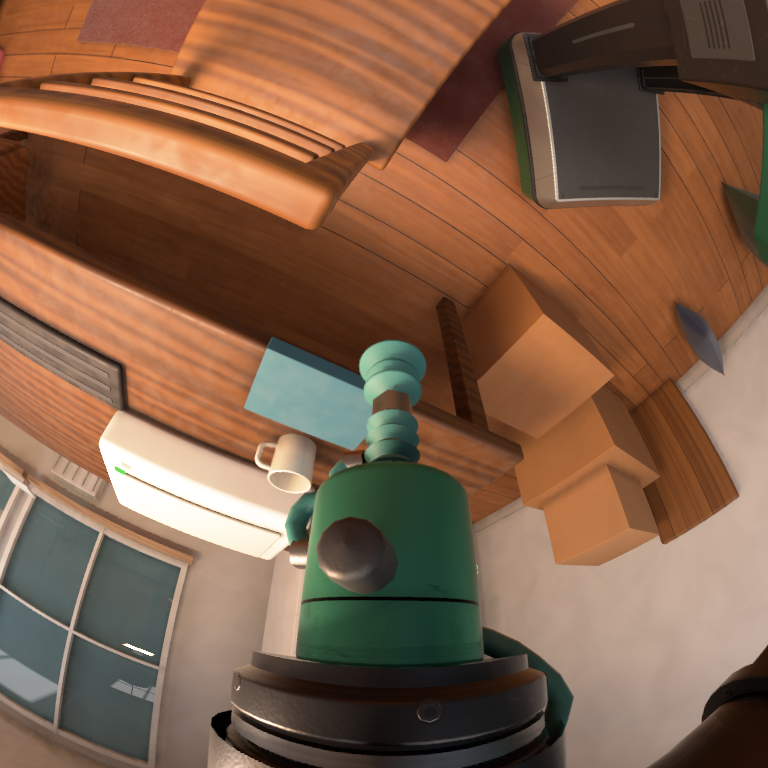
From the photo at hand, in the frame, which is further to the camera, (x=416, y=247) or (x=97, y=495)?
(x=97, y=495)

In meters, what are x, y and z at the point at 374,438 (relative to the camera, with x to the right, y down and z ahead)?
(-0.003, 0.016, 0.096)

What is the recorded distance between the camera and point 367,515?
62 mm

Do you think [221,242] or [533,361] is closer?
[533,361]

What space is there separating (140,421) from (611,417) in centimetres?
170.2

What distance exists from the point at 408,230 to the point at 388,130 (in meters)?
0.59

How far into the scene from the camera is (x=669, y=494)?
50.39 inches

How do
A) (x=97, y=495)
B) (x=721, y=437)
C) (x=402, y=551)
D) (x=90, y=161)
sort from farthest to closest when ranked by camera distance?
1. (x=97, y=495)
2. (x=721, y=437)
3. (x=90, y=161)
4. (x=402, y=551)

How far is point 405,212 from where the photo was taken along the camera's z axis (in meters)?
1.06

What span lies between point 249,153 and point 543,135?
0.90 metres

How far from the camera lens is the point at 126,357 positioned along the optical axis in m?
0.54

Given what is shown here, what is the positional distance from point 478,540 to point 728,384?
2.28 meters

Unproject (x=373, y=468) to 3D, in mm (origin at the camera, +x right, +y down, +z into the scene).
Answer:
(-2, 18, 70)

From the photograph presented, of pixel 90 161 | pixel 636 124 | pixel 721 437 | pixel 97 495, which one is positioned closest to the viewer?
pixel 636 124

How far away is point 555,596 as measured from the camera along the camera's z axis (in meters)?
1.72

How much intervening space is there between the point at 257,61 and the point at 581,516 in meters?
1.73

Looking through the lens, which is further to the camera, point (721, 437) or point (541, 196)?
point (721, 437)

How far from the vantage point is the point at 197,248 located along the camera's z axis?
1.13m

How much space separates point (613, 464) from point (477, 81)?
4.914 ft

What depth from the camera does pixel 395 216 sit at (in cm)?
106.9

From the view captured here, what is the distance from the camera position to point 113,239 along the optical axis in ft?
3.45

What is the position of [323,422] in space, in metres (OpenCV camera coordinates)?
(-0.110, 0.070, 0.598)

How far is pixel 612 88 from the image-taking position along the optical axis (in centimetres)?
50.1
